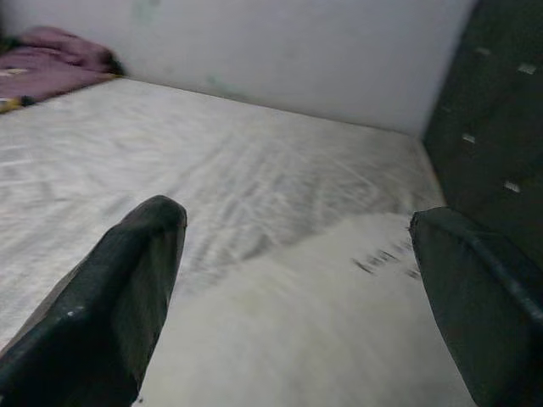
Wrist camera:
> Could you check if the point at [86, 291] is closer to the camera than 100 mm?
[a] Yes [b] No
[a] Yes
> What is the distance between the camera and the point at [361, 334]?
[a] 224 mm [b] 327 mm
[b] 327 mm
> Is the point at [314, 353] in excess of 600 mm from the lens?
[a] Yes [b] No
[b] No
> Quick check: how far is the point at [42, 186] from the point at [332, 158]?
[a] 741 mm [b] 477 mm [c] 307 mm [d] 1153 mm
[a] 741 mm
